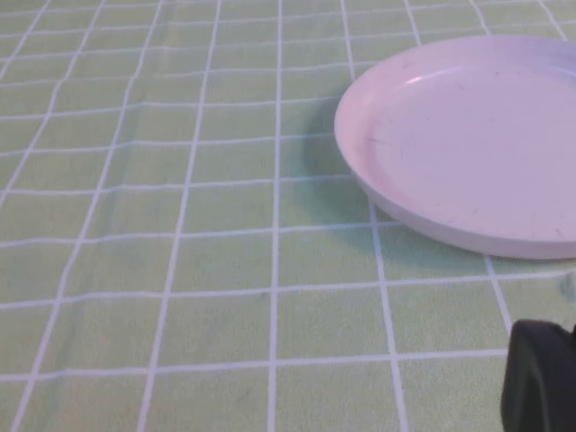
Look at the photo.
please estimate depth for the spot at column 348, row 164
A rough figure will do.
0.32 meters.
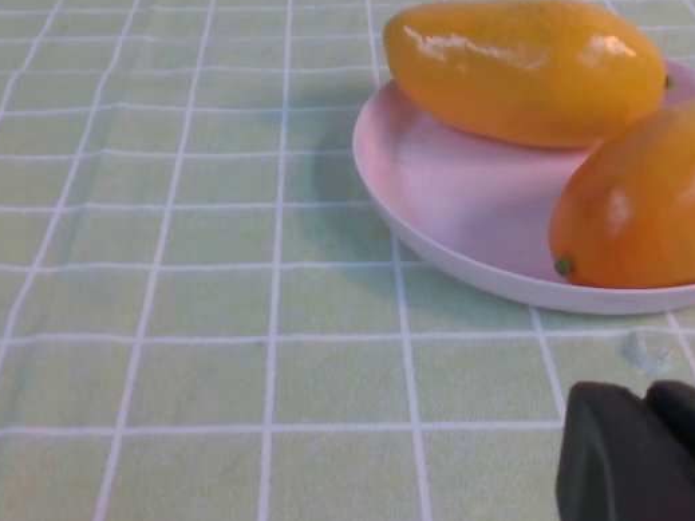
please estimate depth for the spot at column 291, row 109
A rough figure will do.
0.41 meters.
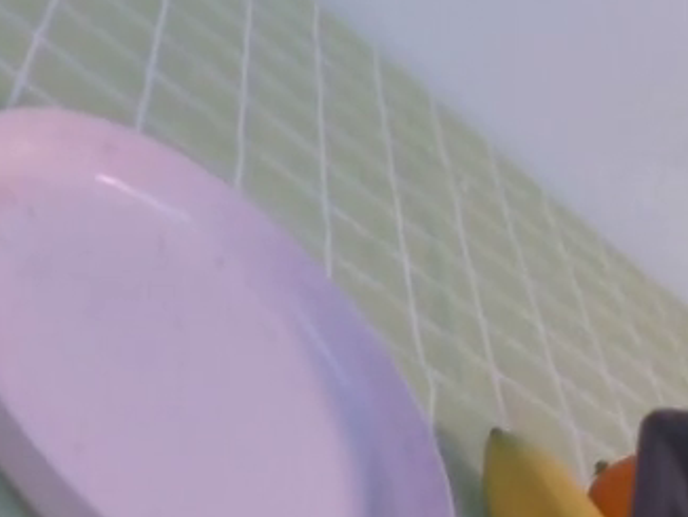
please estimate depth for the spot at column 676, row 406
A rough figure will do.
0.72 meters.
